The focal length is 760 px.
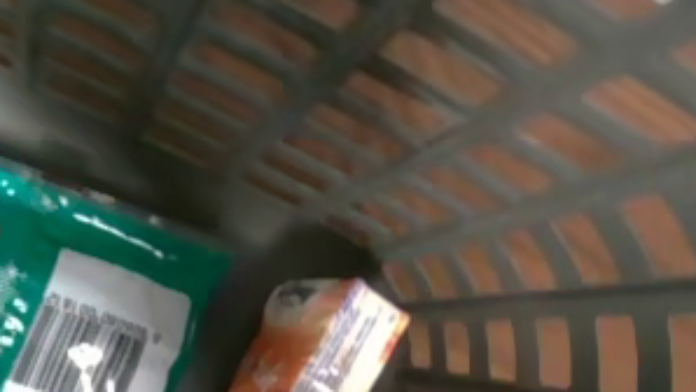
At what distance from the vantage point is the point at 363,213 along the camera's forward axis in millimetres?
257

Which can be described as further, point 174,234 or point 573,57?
point 174,234

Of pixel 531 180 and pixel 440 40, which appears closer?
pixel 440 40

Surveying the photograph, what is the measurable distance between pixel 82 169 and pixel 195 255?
0.049m

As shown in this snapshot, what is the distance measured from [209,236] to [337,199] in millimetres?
51

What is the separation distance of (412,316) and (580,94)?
0.145 m

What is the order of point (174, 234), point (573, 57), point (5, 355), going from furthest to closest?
1. point (174, 234)
2. point (5, 355)
3. point (573, 57)

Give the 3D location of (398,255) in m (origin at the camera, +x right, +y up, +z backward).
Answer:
(0.017, -0.022, -0.272)

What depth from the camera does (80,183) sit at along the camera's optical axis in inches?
10.05

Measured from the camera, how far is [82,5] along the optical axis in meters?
0.184

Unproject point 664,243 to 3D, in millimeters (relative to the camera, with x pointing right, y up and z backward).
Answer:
(72, -11, -180)

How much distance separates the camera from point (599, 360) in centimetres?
20.7

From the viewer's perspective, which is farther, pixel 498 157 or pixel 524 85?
pixel 498 157

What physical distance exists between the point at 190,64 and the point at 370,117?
48mm

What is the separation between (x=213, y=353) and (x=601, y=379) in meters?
0.131

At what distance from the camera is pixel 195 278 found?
10.19 inches

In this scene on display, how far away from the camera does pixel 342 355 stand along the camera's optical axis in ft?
0.787

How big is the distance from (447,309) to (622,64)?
5.43 inches

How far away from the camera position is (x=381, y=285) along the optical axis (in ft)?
0.939

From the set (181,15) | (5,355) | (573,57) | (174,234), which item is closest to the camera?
(573,57)

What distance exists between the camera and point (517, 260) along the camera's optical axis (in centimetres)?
22.5

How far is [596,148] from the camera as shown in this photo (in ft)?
0.552

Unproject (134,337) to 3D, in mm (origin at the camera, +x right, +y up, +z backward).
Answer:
(-72, -47, -247)
